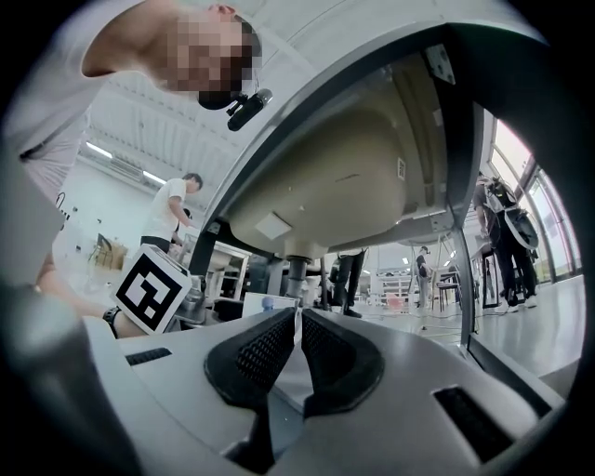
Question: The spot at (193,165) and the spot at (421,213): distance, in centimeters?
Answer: 407.2 cm.

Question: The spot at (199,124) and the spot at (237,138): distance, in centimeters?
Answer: 77.0 cm.

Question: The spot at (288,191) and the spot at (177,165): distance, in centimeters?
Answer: 426.2 cm.

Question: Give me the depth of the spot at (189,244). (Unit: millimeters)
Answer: 763 mm.

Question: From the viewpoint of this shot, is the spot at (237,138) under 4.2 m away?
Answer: Yes.

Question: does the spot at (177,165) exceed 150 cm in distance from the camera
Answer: Yes.

